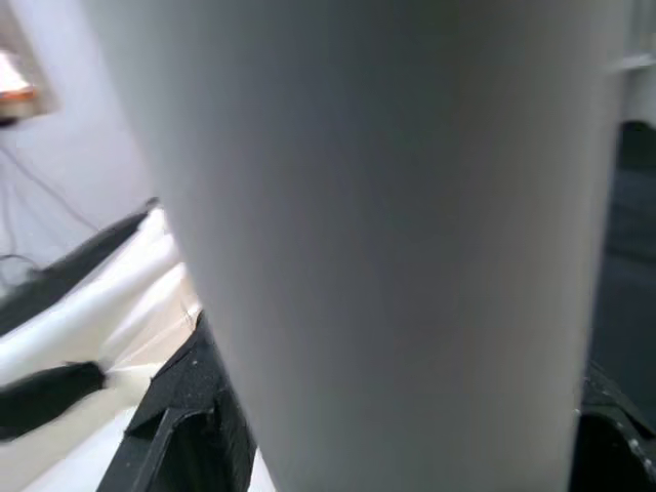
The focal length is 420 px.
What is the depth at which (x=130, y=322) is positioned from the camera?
359mm

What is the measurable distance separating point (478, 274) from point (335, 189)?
0.02 meters

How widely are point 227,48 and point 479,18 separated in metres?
0.02

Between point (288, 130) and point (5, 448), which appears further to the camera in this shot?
point (5, 448)

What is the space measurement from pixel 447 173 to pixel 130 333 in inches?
14.58

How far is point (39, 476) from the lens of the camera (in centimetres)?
26.9

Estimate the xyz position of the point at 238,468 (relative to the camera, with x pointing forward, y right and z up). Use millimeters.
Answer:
(68, -15, -38)

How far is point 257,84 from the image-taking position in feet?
0.14

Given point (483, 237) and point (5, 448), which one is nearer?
point (483, 237)

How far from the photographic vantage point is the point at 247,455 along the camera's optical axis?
7.1 cm

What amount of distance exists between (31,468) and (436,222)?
33.9 centimetres

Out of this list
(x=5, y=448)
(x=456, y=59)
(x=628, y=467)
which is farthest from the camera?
(x=5, y=448)

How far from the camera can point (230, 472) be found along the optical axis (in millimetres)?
67

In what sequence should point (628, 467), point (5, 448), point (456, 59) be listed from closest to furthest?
point (456, 59) → point (628, 467) → point (5, 448)

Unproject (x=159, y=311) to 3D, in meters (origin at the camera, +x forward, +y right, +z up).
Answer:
(0.380, -0.157, -0.064)

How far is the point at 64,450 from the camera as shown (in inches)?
11.09

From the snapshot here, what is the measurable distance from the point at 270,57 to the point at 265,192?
14 mm

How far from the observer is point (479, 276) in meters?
0.05

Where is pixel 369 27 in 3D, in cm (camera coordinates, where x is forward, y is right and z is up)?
(3.8, 0.4, 2.0)

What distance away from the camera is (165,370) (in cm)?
7.2

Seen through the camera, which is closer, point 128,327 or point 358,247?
point 358,247

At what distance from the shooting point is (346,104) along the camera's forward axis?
0.04 meters

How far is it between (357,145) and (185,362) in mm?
51
